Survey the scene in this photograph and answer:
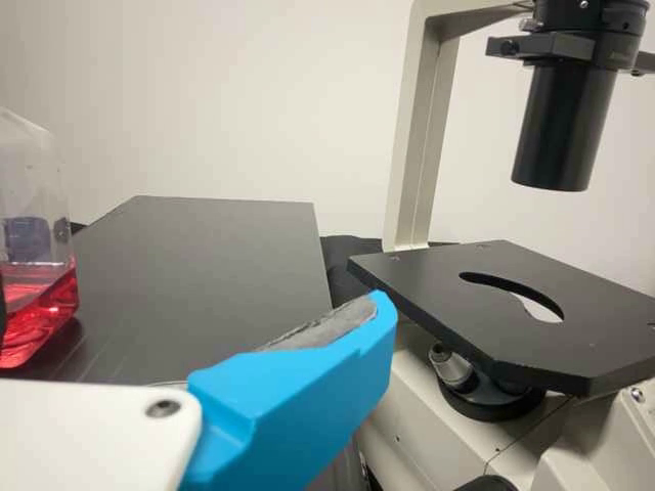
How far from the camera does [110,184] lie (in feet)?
3.459

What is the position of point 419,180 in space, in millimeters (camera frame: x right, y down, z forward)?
(84, -59, 411)

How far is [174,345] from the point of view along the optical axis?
0.883 ft

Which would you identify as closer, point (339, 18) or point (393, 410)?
point (393, 410)

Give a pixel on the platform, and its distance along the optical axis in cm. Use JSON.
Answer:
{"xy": [204, 275], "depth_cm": 36.9}

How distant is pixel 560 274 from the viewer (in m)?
0.360

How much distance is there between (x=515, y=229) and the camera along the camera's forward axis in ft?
3.732

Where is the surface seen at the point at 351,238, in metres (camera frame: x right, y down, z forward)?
(0.053, -0.013, 1.016)

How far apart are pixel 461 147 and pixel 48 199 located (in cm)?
96.1

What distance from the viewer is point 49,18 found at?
3.084 ft

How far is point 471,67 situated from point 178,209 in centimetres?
76.6

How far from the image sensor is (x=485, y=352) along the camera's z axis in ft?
0.780

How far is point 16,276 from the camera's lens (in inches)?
9.29

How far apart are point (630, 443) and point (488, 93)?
3.090ft

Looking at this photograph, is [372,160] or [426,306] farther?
[372,160]

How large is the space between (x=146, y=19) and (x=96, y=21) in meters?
0.104

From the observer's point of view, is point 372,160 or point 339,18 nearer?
point 339,18

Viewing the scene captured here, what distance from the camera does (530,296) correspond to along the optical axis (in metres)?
0.329
